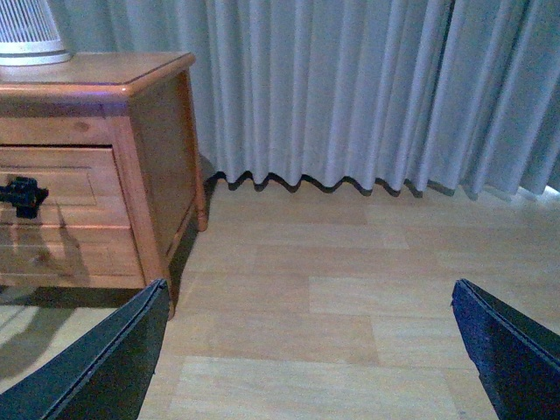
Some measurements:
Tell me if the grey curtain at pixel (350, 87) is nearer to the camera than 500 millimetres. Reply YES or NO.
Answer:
NO
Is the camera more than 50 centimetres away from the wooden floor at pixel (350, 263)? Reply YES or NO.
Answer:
YES
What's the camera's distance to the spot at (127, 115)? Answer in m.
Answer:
0.519 metres
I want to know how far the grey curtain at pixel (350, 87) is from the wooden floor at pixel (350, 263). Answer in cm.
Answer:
53.2 centimetres
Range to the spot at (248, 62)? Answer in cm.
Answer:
101.0 centimetres
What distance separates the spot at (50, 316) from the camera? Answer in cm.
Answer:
77.6 centimetres
